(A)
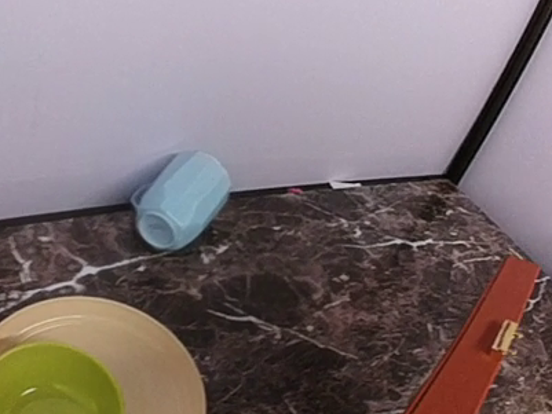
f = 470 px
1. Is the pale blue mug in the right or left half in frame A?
left
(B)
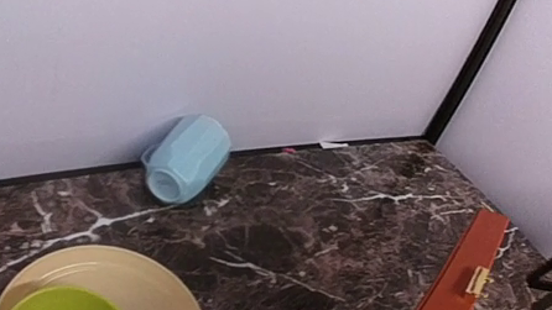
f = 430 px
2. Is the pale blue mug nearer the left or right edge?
left
